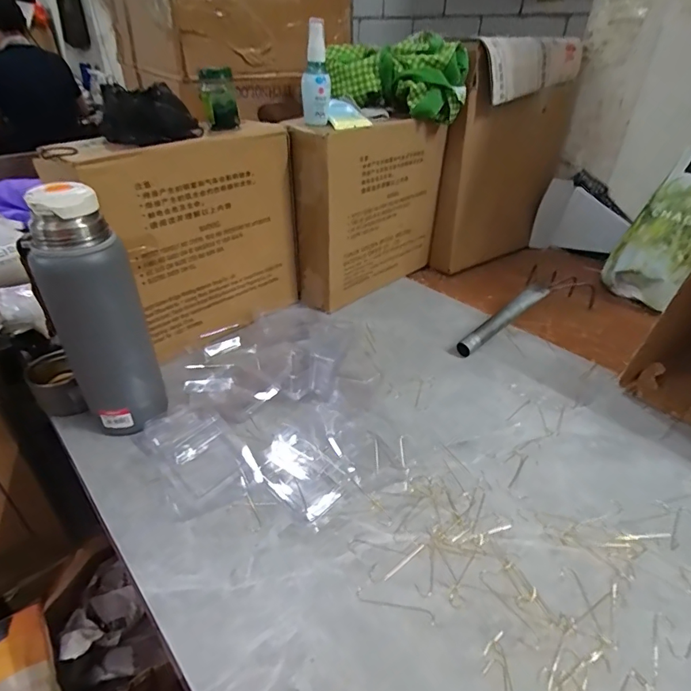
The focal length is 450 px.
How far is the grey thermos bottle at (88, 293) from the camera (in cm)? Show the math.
Edges: (46, 183), (143, 427)
Real size ≈ 26.5 cm
Size in the image = √((143 - 46)² + (427 - 183)²) = 263 px
Distance = focal length · real size / size in the image = 450 · 26.5 / 263 = 45.3 cm
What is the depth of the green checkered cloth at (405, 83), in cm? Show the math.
Edges: (325, 61), (466, 82)
Real size ≈ 22.2 cm
Size in the image = √((466 - 325)² + (82 - 61)²) = 143 px
Distance = focal length · real size / size in the image = 450 · 22.2 / 143 = 69.9 cm
